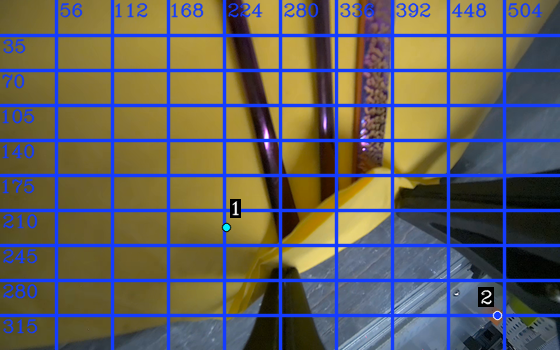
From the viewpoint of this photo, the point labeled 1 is 7.1 centimetres away.
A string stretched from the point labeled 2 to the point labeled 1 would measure 78.7 centimetres.
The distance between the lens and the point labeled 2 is 50.0 centimetres.
